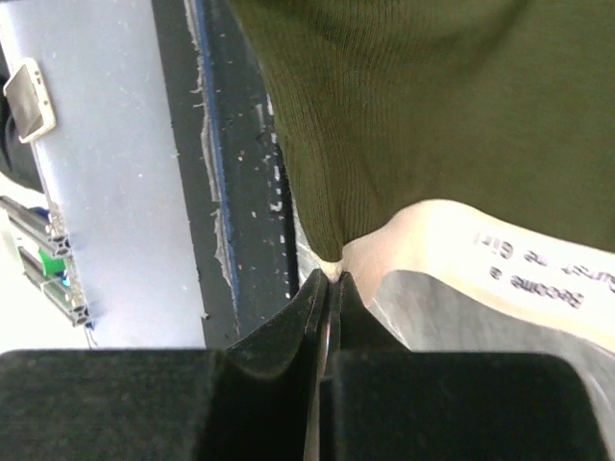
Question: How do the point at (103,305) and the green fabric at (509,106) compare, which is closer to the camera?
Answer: The green fabric at (509,106) sits closer.

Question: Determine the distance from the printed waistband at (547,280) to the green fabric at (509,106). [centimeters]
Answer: Close to 6.8cm.

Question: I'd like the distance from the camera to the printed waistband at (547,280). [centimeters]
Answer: Looks like 15.3cm.

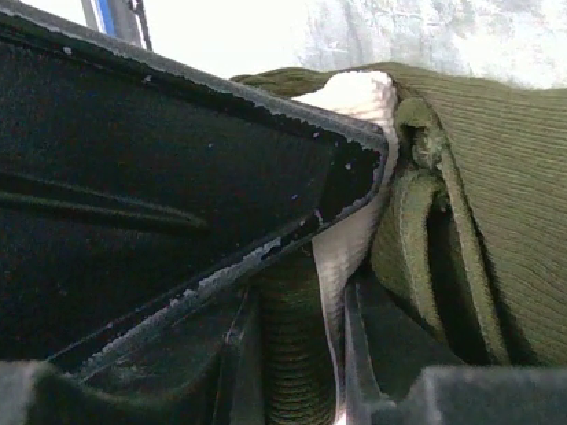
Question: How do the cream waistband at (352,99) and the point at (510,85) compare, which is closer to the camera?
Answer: The point at (510,85) sits closer.

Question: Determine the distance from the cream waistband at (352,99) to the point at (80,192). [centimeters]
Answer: Close to 5.4cm.

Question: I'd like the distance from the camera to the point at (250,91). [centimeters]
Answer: Looks like 9.4cm.

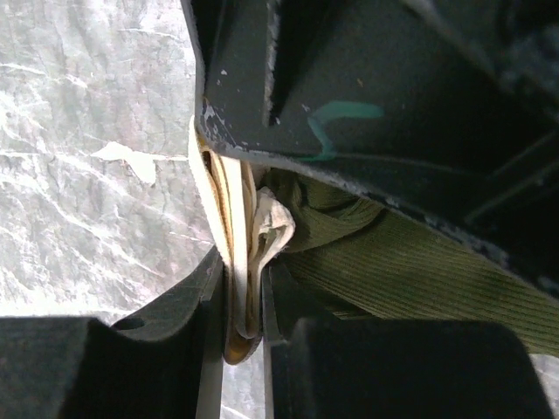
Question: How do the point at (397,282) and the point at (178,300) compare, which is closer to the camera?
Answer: The point at (178,300) sits closer.

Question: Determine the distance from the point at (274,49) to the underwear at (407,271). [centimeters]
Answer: Close to 9.0cm.

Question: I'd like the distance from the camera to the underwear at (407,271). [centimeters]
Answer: Looks like 12.7cm.

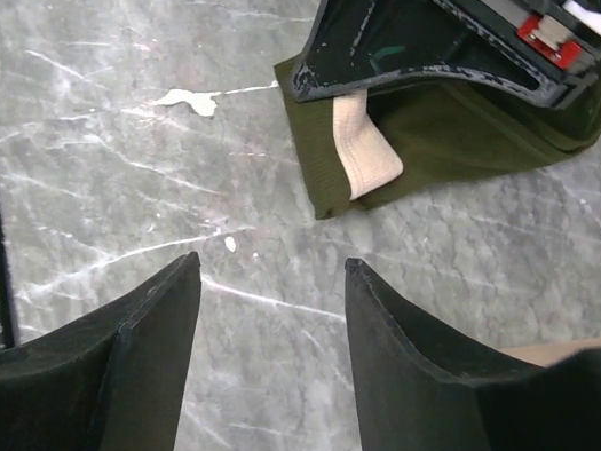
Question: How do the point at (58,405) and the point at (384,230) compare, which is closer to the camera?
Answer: The point at (58,405) sits closer.

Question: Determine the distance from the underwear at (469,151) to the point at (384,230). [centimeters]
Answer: Close to 6.2cm.

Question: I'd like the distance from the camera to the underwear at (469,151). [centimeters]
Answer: Looks like 25.3cm.

